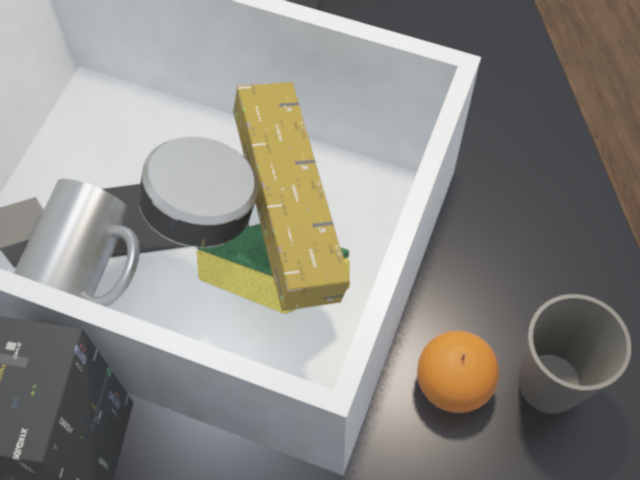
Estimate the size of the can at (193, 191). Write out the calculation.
Physical size: about 8.3 cm
Edge pixels: (140, 183), (255, 201)
Size in the image = sqrt((255 - 140)^2 + (201 - 183)^2) = 116 px
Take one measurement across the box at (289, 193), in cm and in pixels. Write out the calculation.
Physical size: about 5.3 cm
Edge pixels: (255, 202), (322, 186)
Size in the image = sqrt((322 - 255)^2 + (202 - 186)^2) = 69 px
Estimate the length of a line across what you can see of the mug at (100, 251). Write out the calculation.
Physical size: about 9.0 cm
Edge pixels: (38, 222), (136, 268)
Size in the image = sqrt((136 - 38)^2 + (268 - 222)^2) = 108 px
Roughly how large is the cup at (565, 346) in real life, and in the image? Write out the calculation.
Physical size: about 7.3 cm
Edge pixels: (541, 306), (594, 393)
Size in the image = sqrt((594 - 541)^2 + (393 - 306)^2) = 102 px
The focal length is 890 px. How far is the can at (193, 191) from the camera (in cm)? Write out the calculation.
Distance from the camera = focal length * physical size / size in the image = 890 * 8.3 / 116 = 63.7 cm
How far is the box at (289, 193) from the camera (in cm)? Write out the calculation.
Distance from the camera = focal length * physical size / size in the image = 890 * 5.3 / 69 = 68.4 cm
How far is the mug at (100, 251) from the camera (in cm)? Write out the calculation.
Distance from the camera = focal length * physical size / size in the image = 890 * 9.0 / 108 = 74.2 cm
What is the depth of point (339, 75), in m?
0.746
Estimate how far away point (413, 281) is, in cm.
77.9
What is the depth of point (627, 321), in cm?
76.6
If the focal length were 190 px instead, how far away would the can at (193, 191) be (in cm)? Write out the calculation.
Distance from the camera = focal length * physical size / size in the image = 190 * 8.3 / 116 = 13.6 cm
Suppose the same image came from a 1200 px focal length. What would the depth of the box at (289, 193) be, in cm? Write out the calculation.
Distance from the camera = focal length * physical size / size in the image = 1200 * 5.3 / 69 = 92.2 cm
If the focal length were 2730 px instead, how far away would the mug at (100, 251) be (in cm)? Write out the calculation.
Distance from the camera = focal length * physical size / size in the image = 2730 * 9.0 / 108 = 227.5 cm
